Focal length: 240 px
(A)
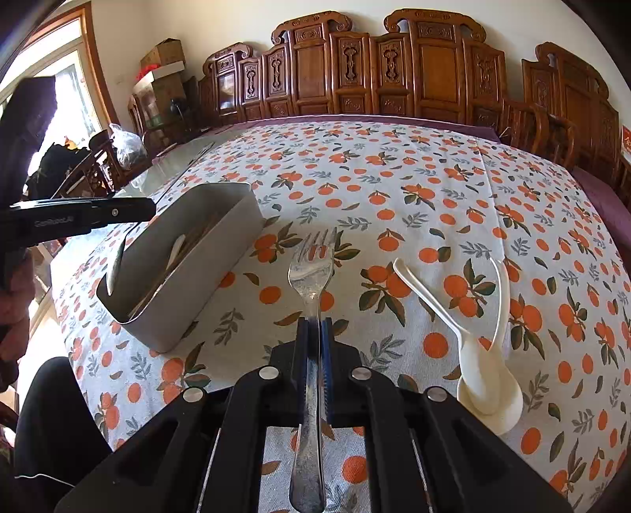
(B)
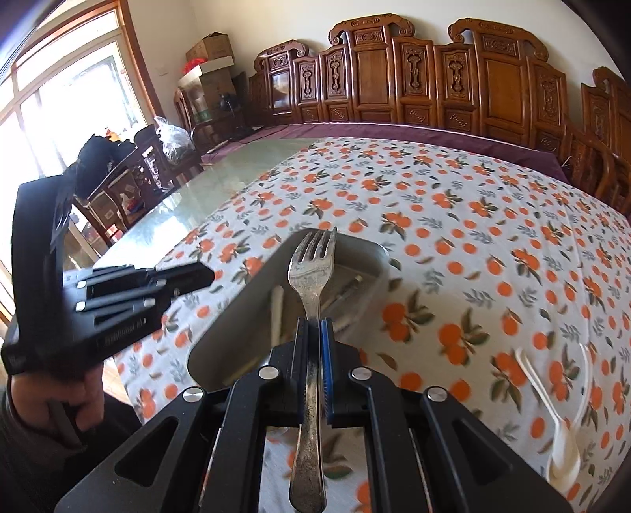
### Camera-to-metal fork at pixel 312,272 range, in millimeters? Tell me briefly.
It's 153 mm away.

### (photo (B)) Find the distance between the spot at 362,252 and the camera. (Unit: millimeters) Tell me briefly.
Its depth is about 263 mm.

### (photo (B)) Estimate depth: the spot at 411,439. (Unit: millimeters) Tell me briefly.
About 48 mm from the camera.

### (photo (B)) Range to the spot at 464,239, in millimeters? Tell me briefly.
Close to 289 mm.

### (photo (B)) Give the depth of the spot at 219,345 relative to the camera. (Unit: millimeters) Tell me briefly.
228 mm or so.

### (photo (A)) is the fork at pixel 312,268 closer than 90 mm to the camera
no

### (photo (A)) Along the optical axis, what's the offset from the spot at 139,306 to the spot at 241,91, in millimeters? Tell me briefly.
Roughly 1095 mm.

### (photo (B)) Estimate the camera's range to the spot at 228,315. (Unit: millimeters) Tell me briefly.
Roughly 233 mm from the viewpoint.

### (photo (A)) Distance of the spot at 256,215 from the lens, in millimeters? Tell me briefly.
Its depth is about 273 mm.

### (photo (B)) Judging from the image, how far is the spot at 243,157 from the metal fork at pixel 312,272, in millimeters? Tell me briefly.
It comes to 767 mm.

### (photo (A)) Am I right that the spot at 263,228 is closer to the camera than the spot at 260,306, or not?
no

